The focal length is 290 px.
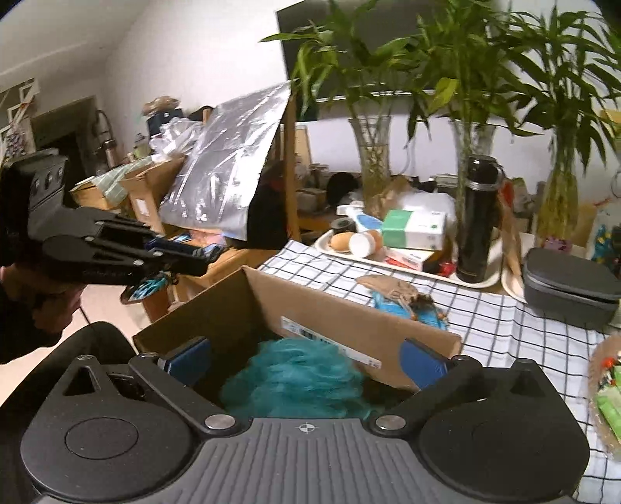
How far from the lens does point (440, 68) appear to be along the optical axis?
0.452 m

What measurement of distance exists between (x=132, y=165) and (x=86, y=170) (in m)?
3.034

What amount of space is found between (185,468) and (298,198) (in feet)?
3.749

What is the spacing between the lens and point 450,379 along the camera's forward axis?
73mm

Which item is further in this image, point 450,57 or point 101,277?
point 450,57

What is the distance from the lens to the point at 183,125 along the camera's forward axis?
1094 millimetres

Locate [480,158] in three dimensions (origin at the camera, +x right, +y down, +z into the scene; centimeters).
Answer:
(28.9, -18.6, 39.7)

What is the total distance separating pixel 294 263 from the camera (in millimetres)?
671

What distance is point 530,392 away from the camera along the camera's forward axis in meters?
0.064

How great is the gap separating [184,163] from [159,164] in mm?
103

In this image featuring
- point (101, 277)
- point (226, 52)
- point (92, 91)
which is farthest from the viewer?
point (92, 91)

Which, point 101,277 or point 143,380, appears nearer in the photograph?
point 143,380

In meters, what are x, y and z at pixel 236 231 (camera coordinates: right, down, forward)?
(-0.203, -0.108, 0.809)

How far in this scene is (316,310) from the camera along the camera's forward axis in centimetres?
28.9

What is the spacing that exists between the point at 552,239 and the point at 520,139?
1.959 ft

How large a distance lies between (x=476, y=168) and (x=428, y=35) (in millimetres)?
330

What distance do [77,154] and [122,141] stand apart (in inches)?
51.12

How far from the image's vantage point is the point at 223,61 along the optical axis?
53.28 inches

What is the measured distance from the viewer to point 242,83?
4.487ft

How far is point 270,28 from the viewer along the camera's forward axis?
1090 mm

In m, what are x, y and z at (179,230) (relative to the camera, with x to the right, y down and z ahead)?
(-0.507, -0.156, 1.075)

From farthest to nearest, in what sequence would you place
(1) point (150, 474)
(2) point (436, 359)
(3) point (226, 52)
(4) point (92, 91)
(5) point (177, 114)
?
1. (4) point (92, 91)
2. (5) point (177, 114)
3. (3) point (226, 52)
4. (2) point (436, 359)
5. (1) point (150, 474)

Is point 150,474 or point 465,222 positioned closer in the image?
point 150,474
